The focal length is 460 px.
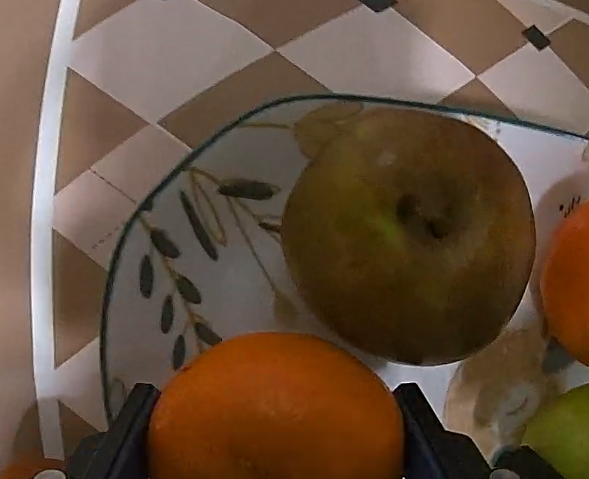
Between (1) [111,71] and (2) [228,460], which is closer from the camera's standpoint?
(2) [228,460]

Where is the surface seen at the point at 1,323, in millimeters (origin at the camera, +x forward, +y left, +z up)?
(134, 104, -28)

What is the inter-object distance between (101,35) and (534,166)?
0.552 feet

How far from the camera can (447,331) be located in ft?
0.316

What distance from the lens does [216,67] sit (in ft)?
0.501

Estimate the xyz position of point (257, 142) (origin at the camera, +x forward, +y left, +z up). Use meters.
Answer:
(0.130, 0.011, 0.028)

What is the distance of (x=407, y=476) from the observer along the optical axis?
99 mm

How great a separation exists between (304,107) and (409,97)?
56 millimetres

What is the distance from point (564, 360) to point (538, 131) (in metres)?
0.095

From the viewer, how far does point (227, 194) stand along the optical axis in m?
0.132

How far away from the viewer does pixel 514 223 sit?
9.7 centimetres

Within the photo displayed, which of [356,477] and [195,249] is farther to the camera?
[195,249]

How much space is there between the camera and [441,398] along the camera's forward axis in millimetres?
151

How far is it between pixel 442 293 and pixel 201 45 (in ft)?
0.396

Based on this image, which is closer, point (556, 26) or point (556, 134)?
point (556, 134)

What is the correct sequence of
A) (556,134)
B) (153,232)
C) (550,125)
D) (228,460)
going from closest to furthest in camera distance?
1. (228,460)
2. (153,232)
3. (556,134)
4. (550,125)

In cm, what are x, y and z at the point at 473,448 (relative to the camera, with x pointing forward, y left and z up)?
(8.7, -4.0, -4.5)

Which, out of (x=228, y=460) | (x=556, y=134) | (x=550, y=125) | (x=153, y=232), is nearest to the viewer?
(x=228, y=460)

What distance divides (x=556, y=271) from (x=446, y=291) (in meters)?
0.073

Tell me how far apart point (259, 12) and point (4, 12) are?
10.5 centimetres

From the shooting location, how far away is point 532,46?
0.585 ft

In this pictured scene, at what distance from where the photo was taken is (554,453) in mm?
121

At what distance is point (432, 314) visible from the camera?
94 millimetres
